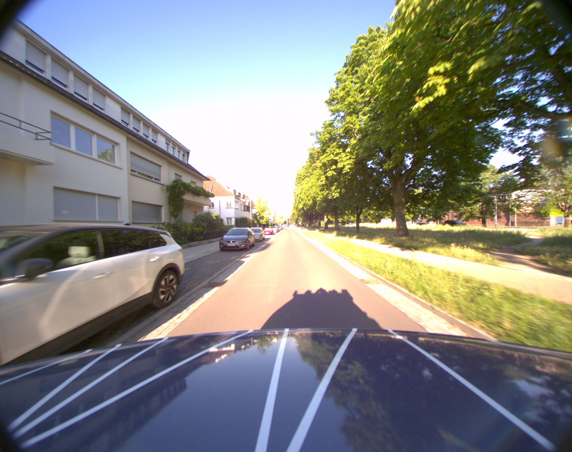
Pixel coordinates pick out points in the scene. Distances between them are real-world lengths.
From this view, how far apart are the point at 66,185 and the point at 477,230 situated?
22.4 meters

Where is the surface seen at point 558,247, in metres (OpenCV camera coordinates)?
(9.15, 0.67, 6.77)

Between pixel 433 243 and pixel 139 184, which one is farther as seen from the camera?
pixel 139 184

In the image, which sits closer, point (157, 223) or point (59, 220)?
point (59, 220)

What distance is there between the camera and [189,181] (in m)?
20.1

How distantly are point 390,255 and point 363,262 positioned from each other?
191 centimetres

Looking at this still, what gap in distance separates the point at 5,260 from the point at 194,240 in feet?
44.8

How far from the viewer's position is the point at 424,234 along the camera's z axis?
1363 centimetres

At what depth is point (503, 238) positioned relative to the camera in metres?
10.4

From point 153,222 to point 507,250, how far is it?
1950 cm

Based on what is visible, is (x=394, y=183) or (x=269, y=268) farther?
(x=394, y=183)

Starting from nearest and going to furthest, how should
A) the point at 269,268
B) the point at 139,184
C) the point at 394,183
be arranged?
1. the point at 269,268
2. the point at 139,184
3. the point at 394,183

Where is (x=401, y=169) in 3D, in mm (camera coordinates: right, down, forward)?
(8211, -4202, 14352)

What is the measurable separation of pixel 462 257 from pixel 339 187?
36.3 ft

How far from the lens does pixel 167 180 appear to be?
16374mm

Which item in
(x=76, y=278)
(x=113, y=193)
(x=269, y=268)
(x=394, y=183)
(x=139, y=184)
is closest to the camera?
(x=76, y=278)

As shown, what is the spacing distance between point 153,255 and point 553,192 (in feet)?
127

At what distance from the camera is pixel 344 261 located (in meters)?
7.93

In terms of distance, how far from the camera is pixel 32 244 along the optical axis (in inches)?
88.7

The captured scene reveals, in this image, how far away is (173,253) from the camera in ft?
14.6

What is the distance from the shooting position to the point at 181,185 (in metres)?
16.2

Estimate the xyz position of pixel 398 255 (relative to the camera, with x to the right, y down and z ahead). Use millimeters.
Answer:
(4204, 1039, 7559)

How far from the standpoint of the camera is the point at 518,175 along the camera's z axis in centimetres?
833
